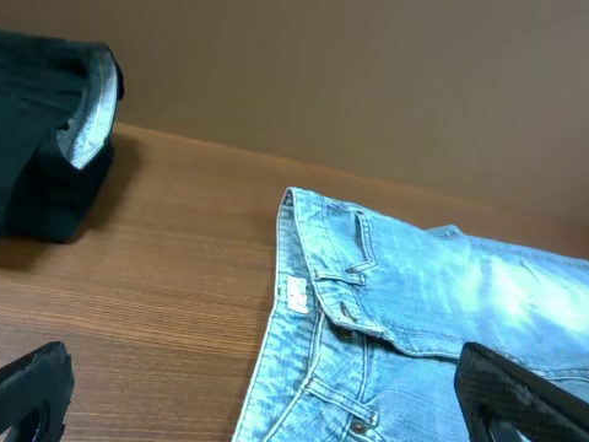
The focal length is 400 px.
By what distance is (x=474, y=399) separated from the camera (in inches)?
3.56

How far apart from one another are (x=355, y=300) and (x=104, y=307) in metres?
0.205

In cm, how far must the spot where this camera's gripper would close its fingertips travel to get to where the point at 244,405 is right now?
18.2

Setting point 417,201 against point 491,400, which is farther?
point 417,201

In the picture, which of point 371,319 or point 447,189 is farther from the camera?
point 447,189

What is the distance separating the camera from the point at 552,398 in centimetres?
6.9

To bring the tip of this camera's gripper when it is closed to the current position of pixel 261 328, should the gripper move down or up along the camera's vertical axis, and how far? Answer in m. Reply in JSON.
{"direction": "down", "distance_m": 0.053}

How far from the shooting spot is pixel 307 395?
0.270m

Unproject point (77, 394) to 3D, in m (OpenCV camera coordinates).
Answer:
(-0.132, 0.106, 0.232)

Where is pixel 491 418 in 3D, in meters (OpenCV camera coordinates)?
(0.041, 0.041, 0.085)

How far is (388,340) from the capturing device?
324 millimetres

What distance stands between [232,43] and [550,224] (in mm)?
609

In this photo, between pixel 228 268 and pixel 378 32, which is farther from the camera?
pixel 378 32

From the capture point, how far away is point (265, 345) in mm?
299

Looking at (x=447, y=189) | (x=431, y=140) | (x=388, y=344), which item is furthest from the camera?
(x=447, y=189)

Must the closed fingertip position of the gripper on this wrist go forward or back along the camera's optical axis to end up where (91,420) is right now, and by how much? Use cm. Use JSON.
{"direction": "forward", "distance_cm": 12.8}

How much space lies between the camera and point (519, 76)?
0.579 metres

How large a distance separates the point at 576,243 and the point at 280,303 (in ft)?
1.907

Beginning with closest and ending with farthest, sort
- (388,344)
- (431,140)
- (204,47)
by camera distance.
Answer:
(388,344) → (204,47) → (431,140)

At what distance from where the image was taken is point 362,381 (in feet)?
0.960

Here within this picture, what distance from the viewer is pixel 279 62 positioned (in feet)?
1.760

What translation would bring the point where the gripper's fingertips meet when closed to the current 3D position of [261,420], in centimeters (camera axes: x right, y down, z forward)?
(-1.3, 9.2, 15.5)

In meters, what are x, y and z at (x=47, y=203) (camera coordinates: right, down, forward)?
(-0.211, -0.015, 0.324)

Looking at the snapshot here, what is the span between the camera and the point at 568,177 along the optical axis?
68.9 cm

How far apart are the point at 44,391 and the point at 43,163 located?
0.288 metres

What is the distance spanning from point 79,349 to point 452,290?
0.336 m

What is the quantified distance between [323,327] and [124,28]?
44.3cm
